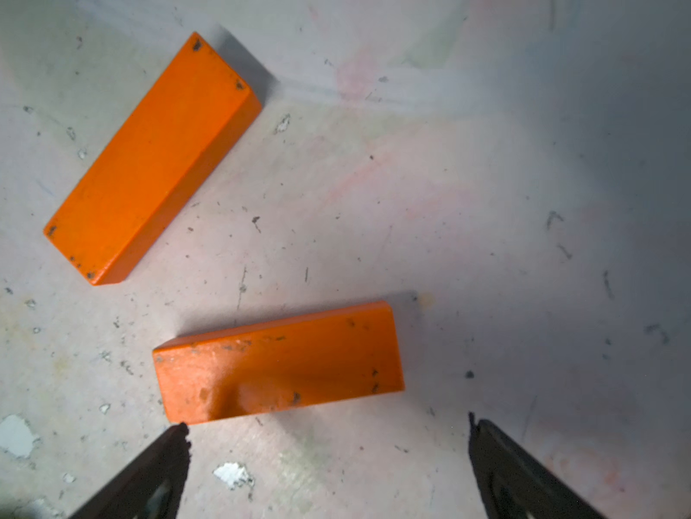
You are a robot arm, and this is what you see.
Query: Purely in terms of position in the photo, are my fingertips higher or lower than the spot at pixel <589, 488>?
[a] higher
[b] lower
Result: a
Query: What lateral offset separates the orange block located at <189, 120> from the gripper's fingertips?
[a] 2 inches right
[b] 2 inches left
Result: b
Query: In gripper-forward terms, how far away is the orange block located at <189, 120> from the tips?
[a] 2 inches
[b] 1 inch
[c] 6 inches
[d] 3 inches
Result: a
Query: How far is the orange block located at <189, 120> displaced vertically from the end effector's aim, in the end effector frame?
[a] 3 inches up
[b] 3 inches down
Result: a
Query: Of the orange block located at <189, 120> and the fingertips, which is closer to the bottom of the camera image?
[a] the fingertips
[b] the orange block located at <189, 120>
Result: a
